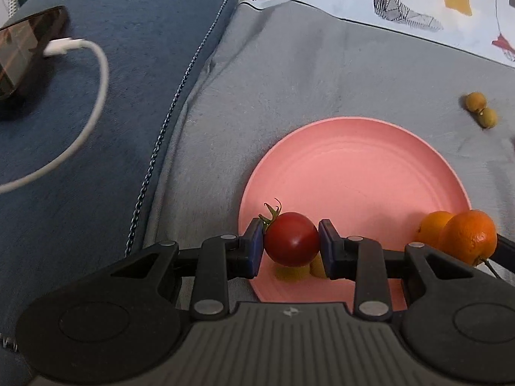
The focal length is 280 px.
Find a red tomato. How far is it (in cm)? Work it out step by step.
Location: (291, 239)
Endpoints: (271, 223), (313, 258)
Size in pixels = sqrt((313 - 271)^2 + (258 - 223)^2) = 55 px
Actual size: about 2.8 cm
Depth = focal length * actual size / size in pixels = 280 * 2.8 / 55 = 14.3 cm
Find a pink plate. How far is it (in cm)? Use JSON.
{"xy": [366, 175], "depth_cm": 24.4}
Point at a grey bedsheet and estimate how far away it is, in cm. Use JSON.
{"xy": [288, 65], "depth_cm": 30.9}
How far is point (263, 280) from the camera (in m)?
0.18
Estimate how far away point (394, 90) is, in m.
0.32
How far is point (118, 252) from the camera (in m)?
0.16
